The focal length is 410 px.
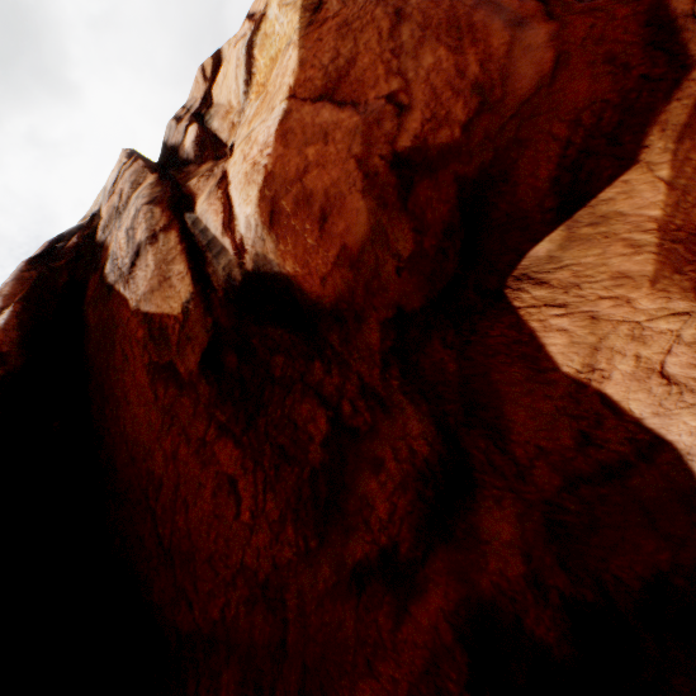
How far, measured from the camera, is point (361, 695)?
2.80 metres

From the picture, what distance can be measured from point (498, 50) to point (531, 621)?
421cm

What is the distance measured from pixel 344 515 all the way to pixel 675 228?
285 cm

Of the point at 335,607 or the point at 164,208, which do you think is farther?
the point at 164,208

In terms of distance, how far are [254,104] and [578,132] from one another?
338cm

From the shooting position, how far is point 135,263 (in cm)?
412

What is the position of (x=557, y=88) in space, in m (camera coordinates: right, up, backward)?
(1.57, 1.97, -3.09)

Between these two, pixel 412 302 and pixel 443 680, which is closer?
pixel 443 680

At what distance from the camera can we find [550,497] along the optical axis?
2.68 m

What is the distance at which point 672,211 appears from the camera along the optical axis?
240cm

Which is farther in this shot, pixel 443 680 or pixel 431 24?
pixel 431 24

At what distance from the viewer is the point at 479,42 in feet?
11.3

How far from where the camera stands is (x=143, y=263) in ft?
13.1

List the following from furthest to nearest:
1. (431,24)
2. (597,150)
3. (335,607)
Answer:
(431,24) > (335,607) > (597,150)

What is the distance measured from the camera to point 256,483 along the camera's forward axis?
3.42 m

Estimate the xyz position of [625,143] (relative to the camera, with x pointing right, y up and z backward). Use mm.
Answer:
(1805, 1340, -2713)

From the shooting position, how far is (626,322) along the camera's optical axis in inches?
92.3

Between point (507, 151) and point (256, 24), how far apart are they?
143 inches

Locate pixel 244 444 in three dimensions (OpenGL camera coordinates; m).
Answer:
(-0.91, -0.83, -3.50)

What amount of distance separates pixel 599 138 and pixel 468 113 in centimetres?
104

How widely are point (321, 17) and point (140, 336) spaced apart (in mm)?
3626

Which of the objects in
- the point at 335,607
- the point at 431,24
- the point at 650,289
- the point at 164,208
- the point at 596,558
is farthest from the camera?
the point at 164,208

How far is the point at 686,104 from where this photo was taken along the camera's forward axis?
256 cm
